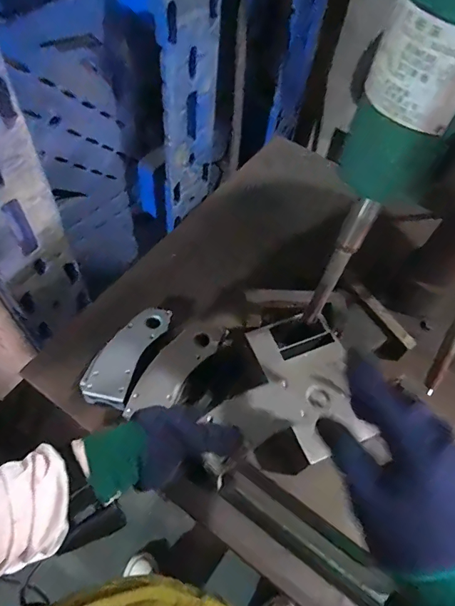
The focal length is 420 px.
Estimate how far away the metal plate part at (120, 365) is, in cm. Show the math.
Endpoints: (149, 308), (96, 404)
True span: about 17.5 cm
Span in the image = sqrt((149 - 96)^2 + (404 - 308)^2) = 110 px
Depth = focal length * true span / span in the image = 420 * 17.5 / 110 = 66.8 cm
